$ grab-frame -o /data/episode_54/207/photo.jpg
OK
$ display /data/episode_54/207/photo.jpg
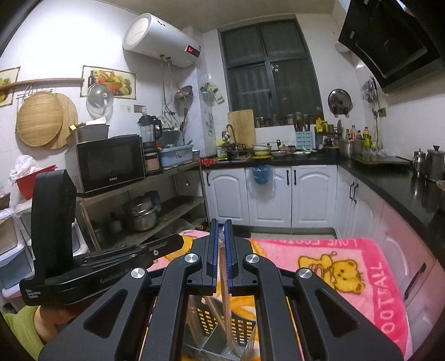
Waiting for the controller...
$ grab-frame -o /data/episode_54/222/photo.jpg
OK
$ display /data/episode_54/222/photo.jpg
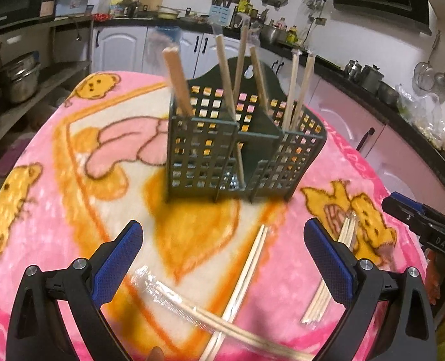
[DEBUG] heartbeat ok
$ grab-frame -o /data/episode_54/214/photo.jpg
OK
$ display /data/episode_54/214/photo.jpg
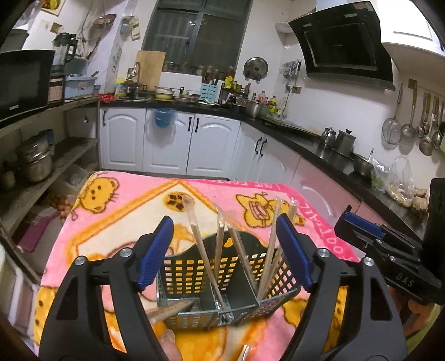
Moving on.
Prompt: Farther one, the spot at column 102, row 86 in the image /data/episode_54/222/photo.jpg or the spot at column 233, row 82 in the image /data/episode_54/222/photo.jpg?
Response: spot at column 102, row 86 in the image /data/episode_54/222/photo.jpg

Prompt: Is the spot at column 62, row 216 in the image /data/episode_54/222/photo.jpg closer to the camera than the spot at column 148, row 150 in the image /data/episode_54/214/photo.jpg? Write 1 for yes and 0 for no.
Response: 1

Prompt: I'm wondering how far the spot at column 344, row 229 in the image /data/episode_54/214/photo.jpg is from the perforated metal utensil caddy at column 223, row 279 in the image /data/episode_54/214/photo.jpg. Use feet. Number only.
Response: 0.6

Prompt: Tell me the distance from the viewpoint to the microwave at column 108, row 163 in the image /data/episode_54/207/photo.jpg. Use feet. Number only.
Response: 2.5

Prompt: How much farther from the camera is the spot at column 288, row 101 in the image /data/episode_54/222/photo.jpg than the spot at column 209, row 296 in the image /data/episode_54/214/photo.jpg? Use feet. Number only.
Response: 0.2

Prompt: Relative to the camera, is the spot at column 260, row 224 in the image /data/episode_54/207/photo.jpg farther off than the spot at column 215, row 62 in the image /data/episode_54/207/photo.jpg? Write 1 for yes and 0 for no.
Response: 0

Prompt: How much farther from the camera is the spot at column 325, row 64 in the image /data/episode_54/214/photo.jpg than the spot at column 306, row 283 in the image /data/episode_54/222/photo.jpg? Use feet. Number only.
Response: 2.6

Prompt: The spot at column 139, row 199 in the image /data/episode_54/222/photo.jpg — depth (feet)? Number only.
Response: 0.7

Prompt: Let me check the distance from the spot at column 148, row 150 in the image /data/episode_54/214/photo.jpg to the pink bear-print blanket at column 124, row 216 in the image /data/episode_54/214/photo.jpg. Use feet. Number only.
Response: 3.8

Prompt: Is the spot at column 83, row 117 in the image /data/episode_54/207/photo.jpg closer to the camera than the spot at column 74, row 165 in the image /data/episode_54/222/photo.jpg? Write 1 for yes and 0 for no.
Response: 0

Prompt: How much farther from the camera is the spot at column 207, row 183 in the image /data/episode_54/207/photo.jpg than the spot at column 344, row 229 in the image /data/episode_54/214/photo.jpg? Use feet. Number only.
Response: 5.2

